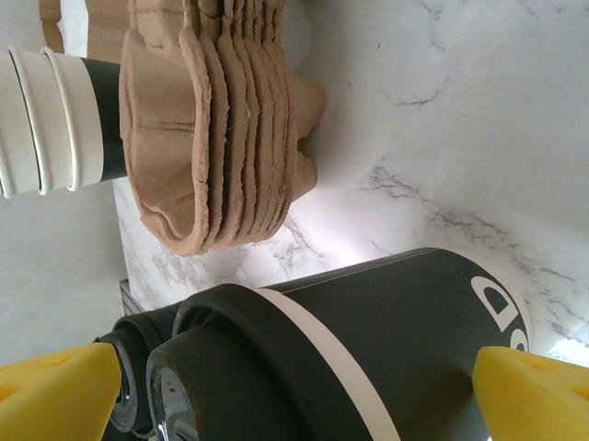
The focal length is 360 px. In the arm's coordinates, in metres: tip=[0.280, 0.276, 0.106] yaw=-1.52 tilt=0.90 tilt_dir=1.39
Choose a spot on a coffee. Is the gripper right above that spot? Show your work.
Coffee: pixel (396, 341)
Spot straight below the gripper: (296, 363)
Offset right in the picture ~ 0.016 m
Offset up in the picture ~ 0.006 m
Picture right, in the arm's axes = (cos(yaw), sin(yaw)) = (cos(-1.52), sin(-1.52)) = (0.051, -0.999)
Picture up, in the arm's axes = (-sin(yaw), cos(yaw)) = (0.999, 0.051)
Move = offset right * picture right + offset up * picture up = 0.016 * (0.051, -0.999) + 0.006 * (0.999, 0.051) = (0.007, -0.016) m
New position = tip + move = (0.280, 0.276) + (0.007, -0.016) = (0.287, 0.260) m
Distance to move = sqrt(0.007**2 + (-0.016)**2) = 0.017 m
Lined up (within 0.02 m)? 0.017 < 0.02, so yes
